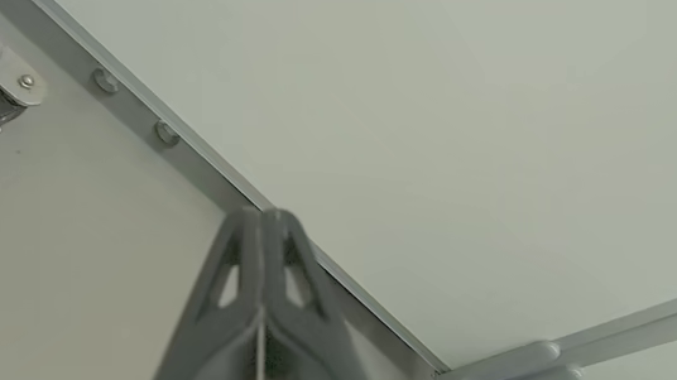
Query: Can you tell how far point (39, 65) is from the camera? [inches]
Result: 27 in
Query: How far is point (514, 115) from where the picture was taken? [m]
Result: 0.68 m
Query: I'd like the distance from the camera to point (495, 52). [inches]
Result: 25 in
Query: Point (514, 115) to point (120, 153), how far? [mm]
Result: 450 mm
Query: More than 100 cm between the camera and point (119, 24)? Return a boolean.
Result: false
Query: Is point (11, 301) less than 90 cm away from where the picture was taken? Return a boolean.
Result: true
